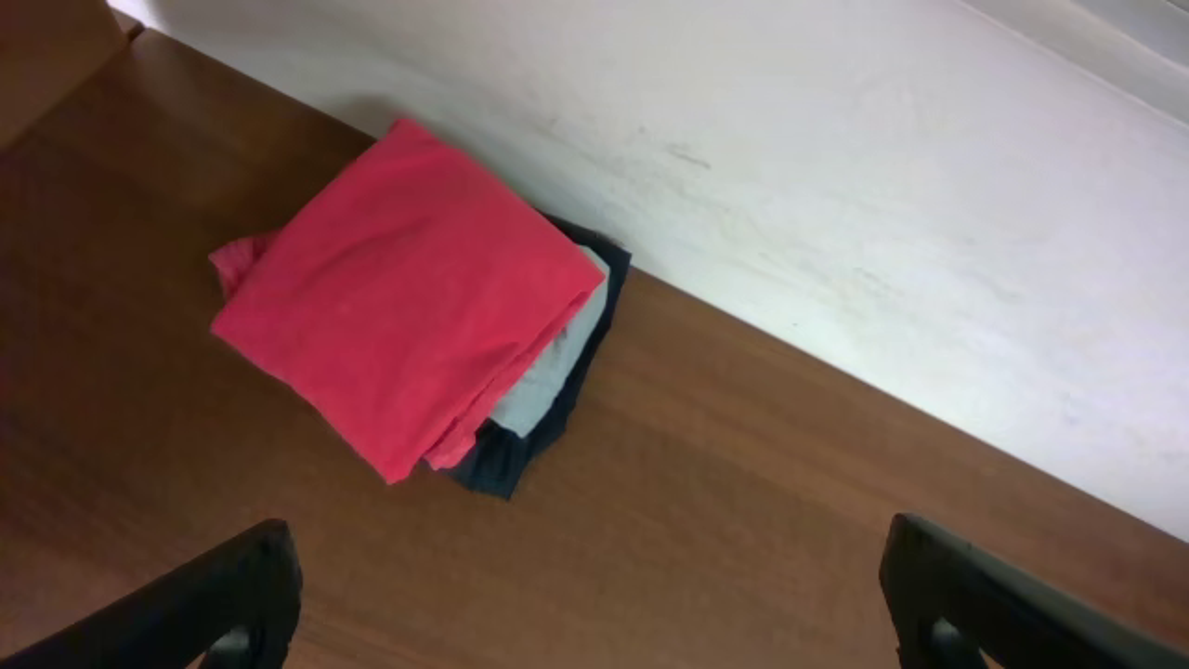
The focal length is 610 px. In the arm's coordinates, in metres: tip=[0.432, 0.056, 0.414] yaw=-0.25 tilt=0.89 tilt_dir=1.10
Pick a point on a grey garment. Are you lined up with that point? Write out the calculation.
Grey garment: pixel (522, 407)
Where the gripper would land, going straight down: (448, 585)
Gap right in the image ≈ 0.039 m
Gap up in the image ≈ 0.129 m
Image right, in the arm's axes = (cos(yaw), sin(yaw)) = (cos(-0.25), sin(-0.25)) = (0.969, -0.247)
Image up, in the arm's axes = (-sin(yaw), cos(yaw)) = (0.247, 0.969)
Move = gap right × image right + gap up × image up = 0.039 × (0.969, -0.247) + 0.129 × (0.247, 0.969) = (0.070, 0.115) m
Target = tip + move = (0.432, 0.056) + (0.070, 0.115) = (0.502, 0.171) m
Length of the move = √(0.070² + 0.115²) = 0.135 m
Lined up (within 0.02 m)? 0.135 ≥ 0.02, so no
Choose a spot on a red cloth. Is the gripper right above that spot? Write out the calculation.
Red cloth: pixel (402, 303)
Where the gripper would land, going straight down: (448, 585)
Gap right in the image ≈ -0.059 m
Gap up in the image ≈ 0.190 m
Image right, in the arm's axes = (cos(yaw), sin(yaw)) = (cos(-0.25), sin(-0.25)) = (0.969, -0.247)
Image up, in the arm's axes = (-sin(yaw), cos(yaw)) = (0.247, 0.969)
Move = gap right × image right + gap up × image up = -0.059 × (0.969, -0.247) + 0.190 × (0.247, 0.969) = (-0.010, 0.199) m
Target = tip + move = (0.432, 0.056) + (-0.010, 0.199) = (0.422, 0.255) m
Length of the move = √((-0.010)² + 0.199²) = 0.199 m
Lined up (within 0.02 m)? 0.199 ≥ 0.02, so no
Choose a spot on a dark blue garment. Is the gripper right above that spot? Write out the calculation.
Dark blue garment: pixel (489, 471)
Where the gripper would land, going straight down: (448, 585)
Gap right in the image ≈ 0.022 m
Gap up in the image ≈ 0.087 m
Image right, in the arm's axes = (cos(yaw), sin(yaw)) = (cos(-0.25), sin(-0.25)) = (0.969, -0.247)
Image up, in the arm's axes = (-sin(yaw), cos(yaw)) = (0.247, 0.969)
Move = gap right × image right + gap up × image up = 0.022 × (0.969, -0.247) + 0.087 × (0.247, 0.969) = (0.043, 0.079) m
Target = tip + move = (0.432, 0.056) + (0.043, 0.079) = (0.475, 0.135) m
Length of the move = √(0.043² + 0.079²) = 0.090 m
Lined up (within 0.02 m)? 0.090 ≥ 0.02, so no
